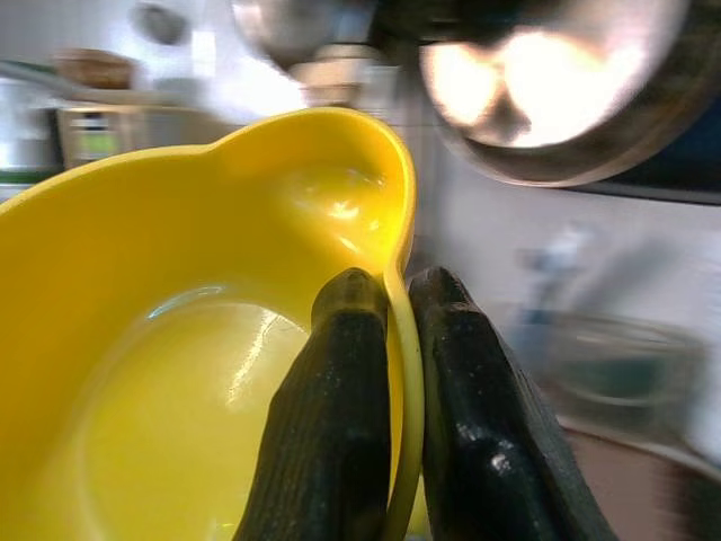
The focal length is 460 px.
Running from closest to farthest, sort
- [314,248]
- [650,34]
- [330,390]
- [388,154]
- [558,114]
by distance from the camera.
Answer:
1. [330,390]
2. [388,154]
3. [314,248]
4. [650,34]
5. [558,114]

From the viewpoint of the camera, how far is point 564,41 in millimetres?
376

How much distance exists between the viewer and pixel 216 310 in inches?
5.41

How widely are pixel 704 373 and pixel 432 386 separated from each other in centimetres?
42.9

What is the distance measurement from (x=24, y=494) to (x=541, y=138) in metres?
0.417

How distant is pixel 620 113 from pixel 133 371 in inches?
15.32

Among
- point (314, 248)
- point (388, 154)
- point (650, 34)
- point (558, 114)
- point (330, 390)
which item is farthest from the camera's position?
point (558, 114)

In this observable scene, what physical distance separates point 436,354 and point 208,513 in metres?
0.079

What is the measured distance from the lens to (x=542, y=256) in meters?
0.417

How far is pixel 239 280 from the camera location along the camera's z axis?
0.141m

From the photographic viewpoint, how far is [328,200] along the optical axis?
0.426 ft

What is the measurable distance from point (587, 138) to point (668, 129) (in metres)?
0.060

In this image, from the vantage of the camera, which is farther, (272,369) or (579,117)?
(579,117)

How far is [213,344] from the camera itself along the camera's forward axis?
132 millimetres

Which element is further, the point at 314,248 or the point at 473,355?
the point at 314,248

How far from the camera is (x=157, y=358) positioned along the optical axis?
0.132 m

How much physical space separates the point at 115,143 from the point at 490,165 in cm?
45.2

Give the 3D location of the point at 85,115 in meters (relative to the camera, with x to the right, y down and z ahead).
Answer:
(-0.348, -0.188, 0.578)

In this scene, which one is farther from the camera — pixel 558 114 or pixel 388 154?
pixel 558 114

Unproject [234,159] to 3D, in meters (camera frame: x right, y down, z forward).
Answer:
(-0.034, -0.029, 0.126)

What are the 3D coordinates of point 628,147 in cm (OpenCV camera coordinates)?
(22.8, -9.8, 38.2)

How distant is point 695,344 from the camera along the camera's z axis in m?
0.394

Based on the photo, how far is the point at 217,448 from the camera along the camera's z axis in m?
0.118
